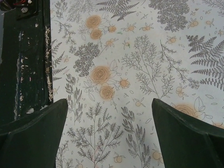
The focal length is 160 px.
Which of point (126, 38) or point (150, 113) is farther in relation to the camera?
point (126, 38)

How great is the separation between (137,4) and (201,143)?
0.372m

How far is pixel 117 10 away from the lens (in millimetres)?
376

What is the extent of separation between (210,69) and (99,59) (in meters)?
0.212

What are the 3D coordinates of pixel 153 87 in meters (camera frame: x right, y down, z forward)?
(0.076, 0.006, 0.290)

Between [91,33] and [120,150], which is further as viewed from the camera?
[91,33]

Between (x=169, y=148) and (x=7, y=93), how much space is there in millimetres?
377

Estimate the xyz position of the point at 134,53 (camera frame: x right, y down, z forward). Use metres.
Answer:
(0.046, -0.063, 0.323)

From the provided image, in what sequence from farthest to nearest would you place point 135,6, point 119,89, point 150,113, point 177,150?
point 135,6, point 119,89, point 150,113, point 177,150

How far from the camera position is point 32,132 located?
0.279ft

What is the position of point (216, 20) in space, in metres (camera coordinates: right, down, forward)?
(0.211, -0.128, 0.311)

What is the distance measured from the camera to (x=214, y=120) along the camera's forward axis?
249mm

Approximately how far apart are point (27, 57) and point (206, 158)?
421 mm

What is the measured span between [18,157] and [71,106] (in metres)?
0.242

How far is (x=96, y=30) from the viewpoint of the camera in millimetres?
368

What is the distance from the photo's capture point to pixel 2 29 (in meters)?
0.444

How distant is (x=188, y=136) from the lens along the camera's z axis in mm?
80

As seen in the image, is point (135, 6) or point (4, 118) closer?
point (4, 118)

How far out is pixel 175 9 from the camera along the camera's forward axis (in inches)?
13.45

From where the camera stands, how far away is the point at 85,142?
279 mm

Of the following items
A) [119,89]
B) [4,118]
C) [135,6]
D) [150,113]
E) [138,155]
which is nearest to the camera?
[138,155]

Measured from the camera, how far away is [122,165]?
25.4 cm

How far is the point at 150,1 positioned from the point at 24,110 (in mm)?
378
